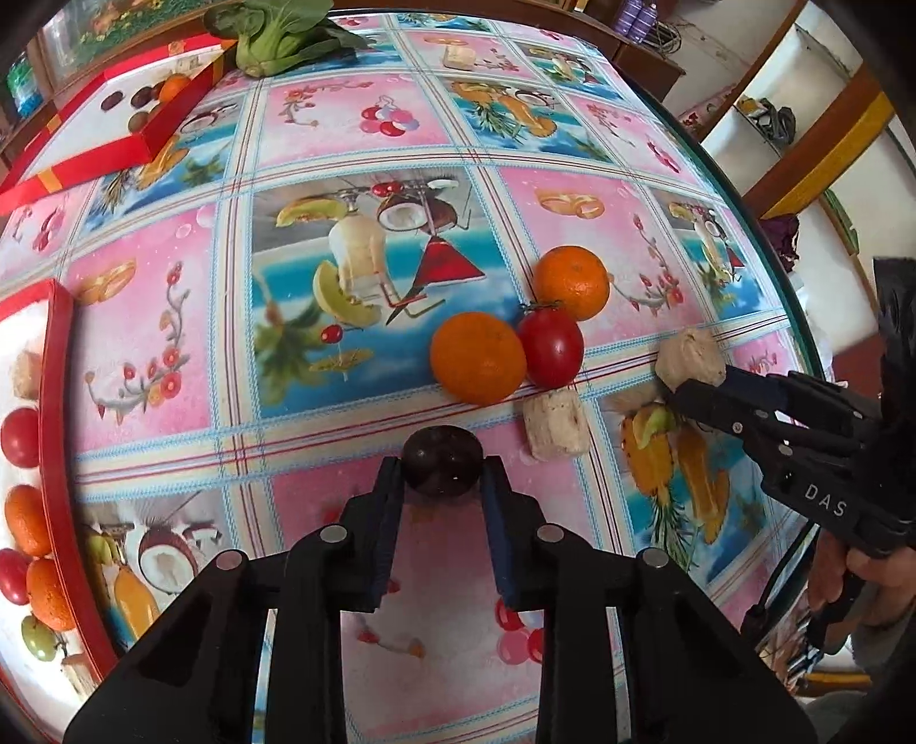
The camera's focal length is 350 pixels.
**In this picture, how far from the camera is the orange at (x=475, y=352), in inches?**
That's 4.7 inches.

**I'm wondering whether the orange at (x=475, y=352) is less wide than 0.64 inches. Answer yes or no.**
No.

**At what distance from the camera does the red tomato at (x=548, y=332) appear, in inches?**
It's 5.1 inches away.

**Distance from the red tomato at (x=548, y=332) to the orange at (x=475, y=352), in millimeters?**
33 millimeters

